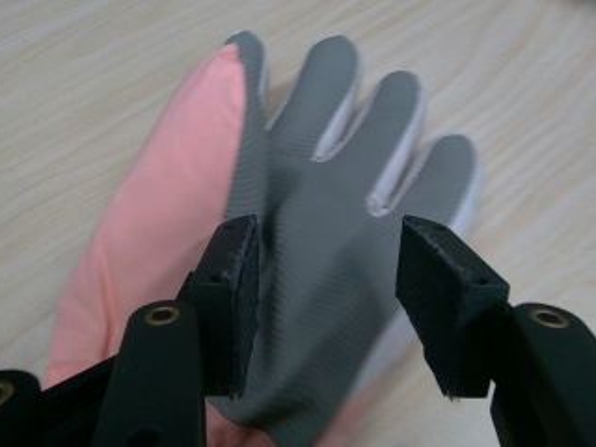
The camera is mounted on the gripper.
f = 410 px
Could you figure out which of pixel 328,345 and pixel 440,311 is farther away?
My answer is pixel 328,345.
Could you figure out which of pixel 459,142 and pixel 222,408 is farther away?
My answer is pixel 459,142.
Could you figure out which of pixel 380,82 and pixel 40,373 is farther away?
My answer is pixel 380,82.
Need depth of pixel 45,123 from the camera.
I'd say 18.4 centimeters.
